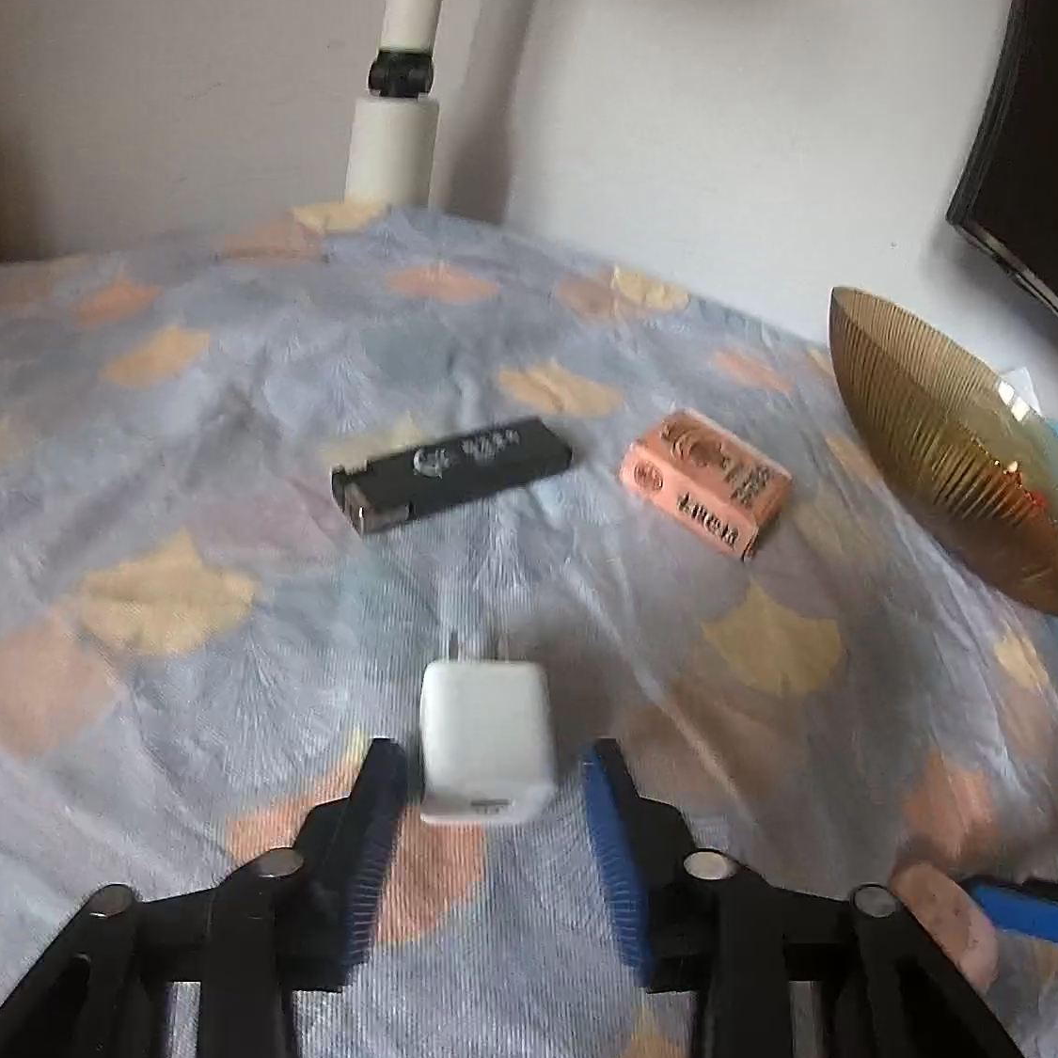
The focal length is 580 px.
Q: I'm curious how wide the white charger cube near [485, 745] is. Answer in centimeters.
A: About 2.8 cm.
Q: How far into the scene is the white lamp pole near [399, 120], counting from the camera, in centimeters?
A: About 21.3 cm.
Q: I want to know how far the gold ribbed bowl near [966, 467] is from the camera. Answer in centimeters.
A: About 16.9 cm.
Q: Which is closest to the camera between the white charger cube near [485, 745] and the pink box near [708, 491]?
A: The white charger cube.
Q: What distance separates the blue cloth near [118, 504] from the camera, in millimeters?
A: About 161 mm.
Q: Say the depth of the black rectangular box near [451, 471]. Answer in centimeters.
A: About 17.9 cm.
